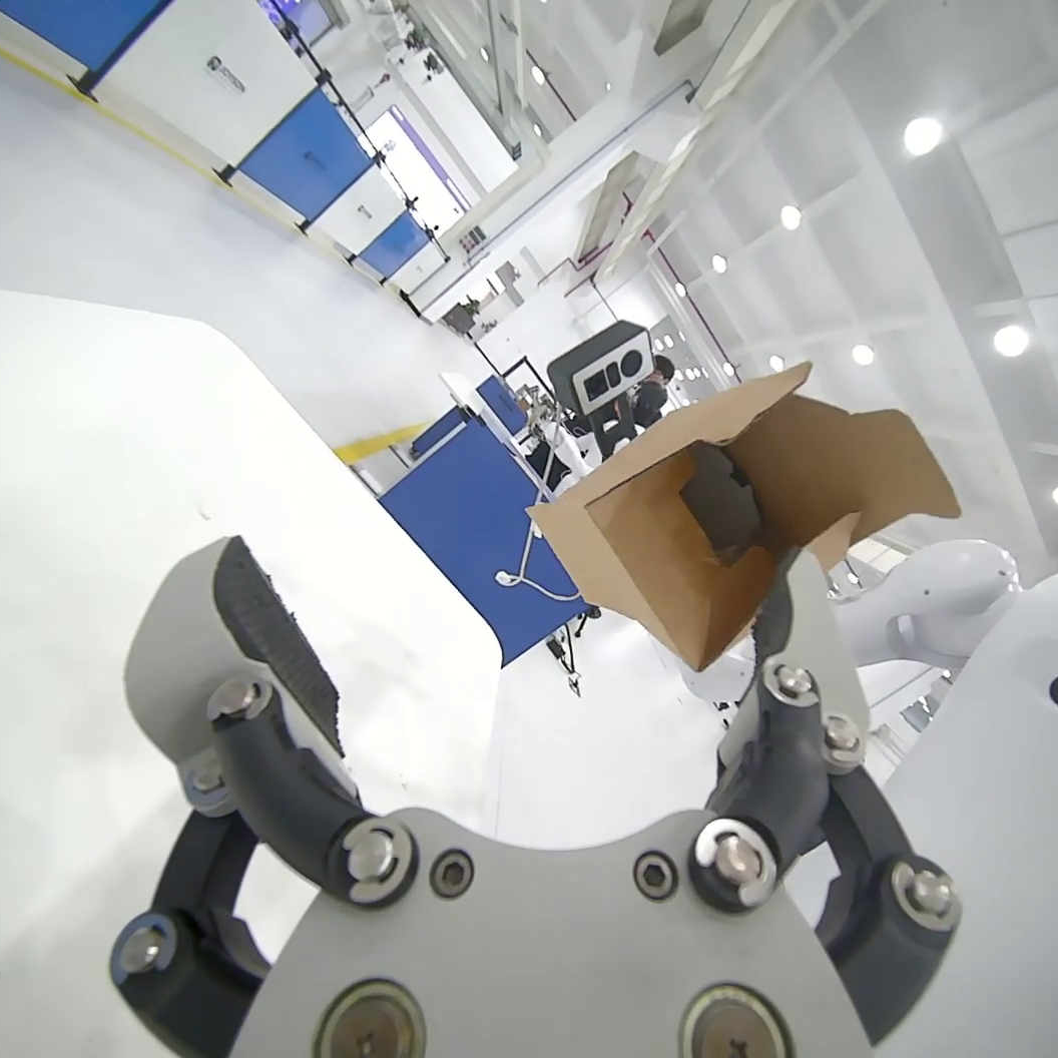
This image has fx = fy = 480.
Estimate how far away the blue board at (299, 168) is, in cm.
370.6
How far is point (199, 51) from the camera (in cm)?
235.9
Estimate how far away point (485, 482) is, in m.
1.238
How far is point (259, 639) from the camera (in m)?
0.081
